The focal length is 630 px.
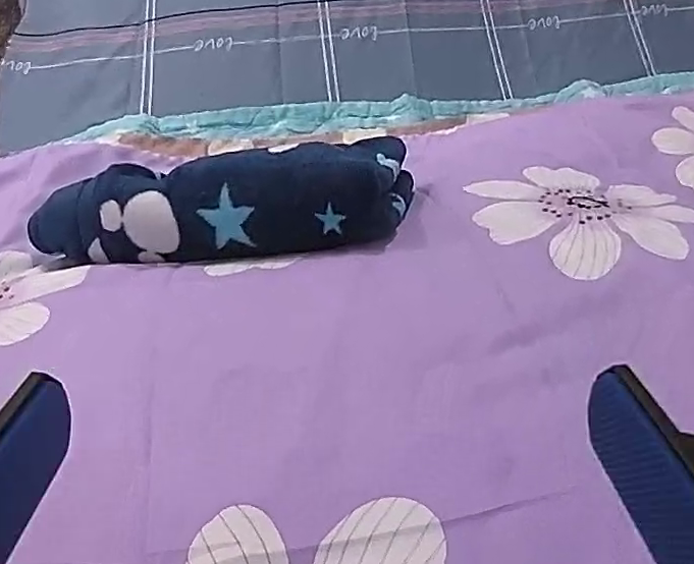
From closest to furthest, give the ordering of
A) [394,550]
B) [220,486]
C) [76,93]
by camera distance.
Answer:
[394,550], [220,486], [76,93]

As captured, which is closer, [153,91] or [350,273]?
[350,273]

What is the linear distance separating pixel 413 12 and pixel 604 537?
0.985 m

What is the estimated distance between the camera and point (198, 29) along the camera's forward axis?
1007mm

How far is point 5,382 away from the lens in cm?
41.6

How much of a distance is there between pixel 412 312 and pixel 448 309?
26 millimetres

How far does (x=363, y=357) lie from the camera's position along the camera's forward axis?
412 millimetres

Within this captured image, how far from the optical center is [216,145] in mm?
891

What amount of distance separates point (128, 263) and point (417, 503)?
37.7 centimetres

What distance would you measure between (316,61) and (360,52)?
79 millimetres

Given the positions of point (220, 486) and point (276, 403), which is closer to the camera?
point (220, 486)

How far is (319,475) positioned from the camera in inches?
13.23

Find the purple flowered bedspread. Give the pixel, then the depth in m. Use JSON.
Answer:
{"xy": [341, 382], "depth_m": 0.394}

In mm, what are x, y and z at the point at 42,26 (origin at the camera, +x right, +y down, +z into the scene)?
(-559, -452, 984)

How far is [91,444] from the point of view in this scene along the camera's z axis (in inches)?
14.33

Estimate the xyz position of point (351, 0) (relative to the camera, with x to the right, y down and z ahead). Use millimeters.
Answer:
(9, -497, 1040)

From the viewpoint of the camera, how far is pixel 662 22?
108.1 centimetres

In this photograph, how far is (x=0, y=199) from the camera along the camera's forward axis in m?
0.691
